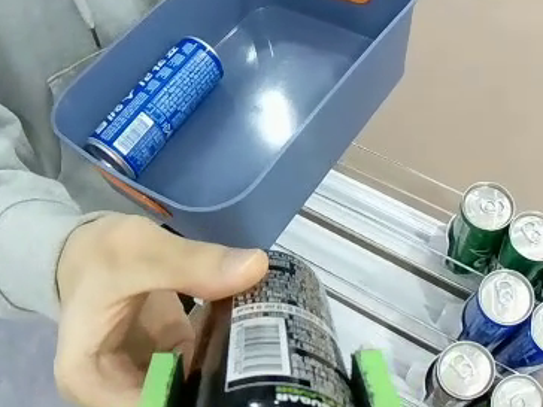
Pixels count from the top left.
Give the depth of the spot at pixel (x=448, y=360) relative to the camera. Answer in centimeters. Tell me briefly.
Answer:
Along the camera's viewing axis, the spot at pixel (x=448, y=360) is 43.9 cm out.
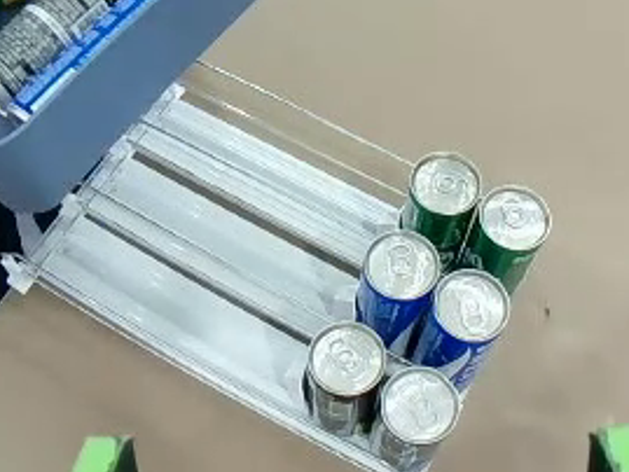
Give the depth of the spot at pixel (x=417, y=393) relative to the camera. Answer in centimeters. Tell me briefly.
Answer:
Along the camera's viewing axis, the spot at pixel (x=417, y=393) is 53.6 cm out.
